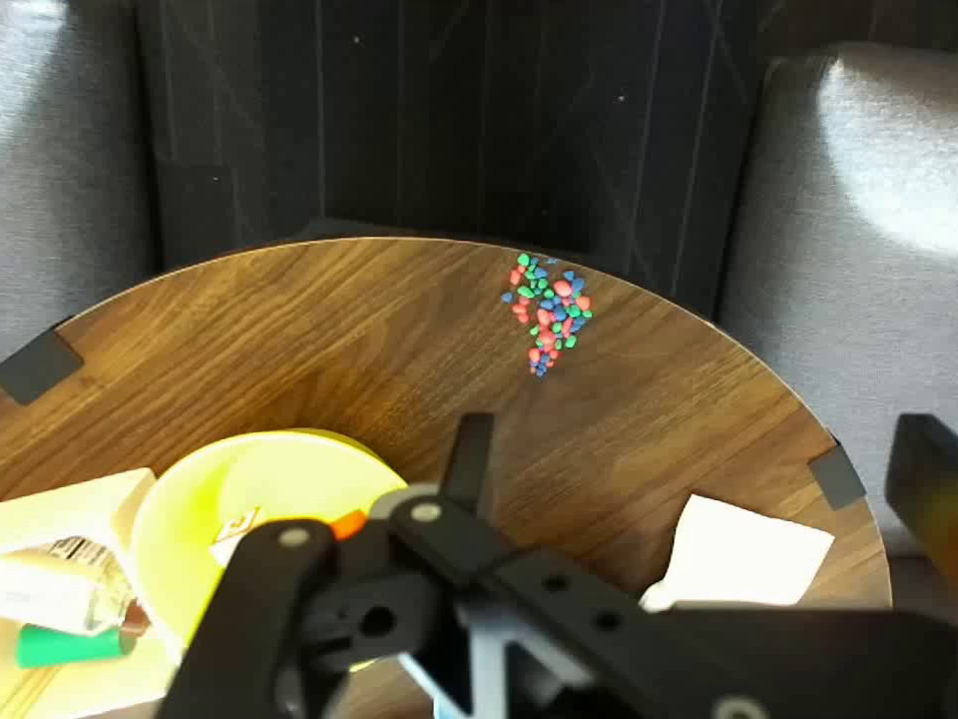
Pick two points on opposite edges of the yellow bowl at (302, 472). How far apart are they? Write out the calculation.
True size ≈ 15.5 cm
Edge pixels: (137, 592), (340, 435)
Size in the image = √((340 − 137)² + (592 − 435)²) = 257 px
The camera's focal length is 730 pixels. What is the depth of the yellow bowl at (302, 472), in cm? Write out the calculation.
Depth = focal length × true size ÷ size in the image = 730 × 15.5 ÷ 257 = 44.0 cm
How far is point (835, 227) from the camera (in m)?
1.119
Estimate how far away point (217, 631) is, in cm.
8.8
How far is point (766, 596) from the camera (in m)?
0.558
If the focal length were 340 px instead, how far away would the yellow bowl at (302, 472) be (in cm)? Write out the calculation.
Depth = focal length × true size ÷ size in the image = 340 × 15.5 ÷ 257 = 20.5 cm
